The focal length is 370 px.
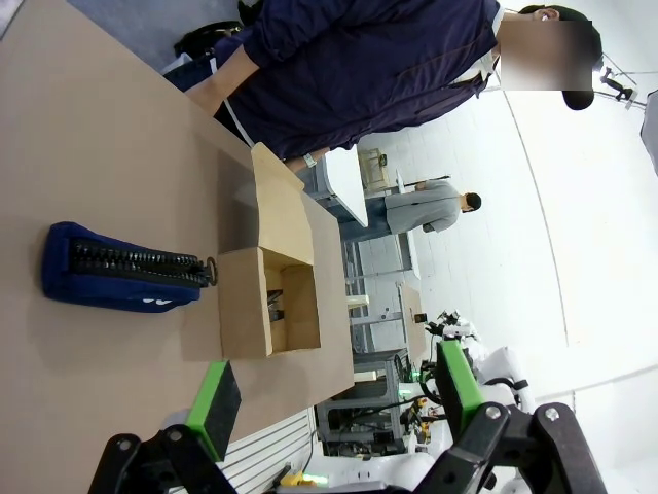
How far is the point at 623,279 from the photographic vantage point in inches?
131.07

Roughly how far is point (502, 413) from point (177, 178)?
564mm

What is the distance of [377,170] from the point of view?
4.186m

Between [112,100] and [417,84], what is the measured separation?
590mm

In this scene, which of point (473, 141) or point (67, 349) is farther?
point (473, 141)

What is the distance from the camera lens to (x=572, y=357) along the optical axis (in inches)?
136.99

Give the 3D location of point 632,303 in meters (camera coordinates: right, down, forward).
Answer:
(3.474, 0.579, 3.229)

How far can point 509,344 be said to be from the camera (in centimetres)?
385.0

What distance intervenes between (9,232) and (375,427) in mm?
2818

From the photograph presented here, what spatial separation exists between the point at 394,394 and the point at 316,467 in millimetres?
1680

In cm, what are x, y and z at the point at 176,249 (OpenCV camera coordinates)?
(-23.0, -0.4, 52.7)

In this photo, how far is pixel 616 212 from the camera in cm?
347.0

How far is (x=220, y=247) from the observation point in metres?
0.641

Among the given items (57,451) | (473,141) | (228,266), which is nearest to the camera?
(57,451)

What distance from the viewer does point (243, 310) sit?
59.1 cm

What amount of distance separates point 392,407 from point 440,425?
69.6 centimetres

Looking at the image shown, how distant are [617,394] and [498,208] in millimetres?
2700

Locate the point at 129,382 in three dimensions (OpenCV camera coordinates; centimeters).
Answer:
(-24.7, 15.9, 39.3)

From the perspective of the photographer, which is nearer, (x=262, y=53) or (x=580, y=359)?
(x=262, y=53)

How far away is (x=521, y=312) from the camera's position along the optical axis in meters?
3.854

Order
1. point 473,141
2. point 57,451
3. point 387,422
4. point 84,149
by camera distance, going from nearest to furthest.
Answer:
point 57,451 < point 84,149 < point 387,422 < point 473,141

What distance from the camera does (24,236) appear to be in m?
0.287

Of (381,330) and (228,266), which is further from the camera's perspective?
(381,330)
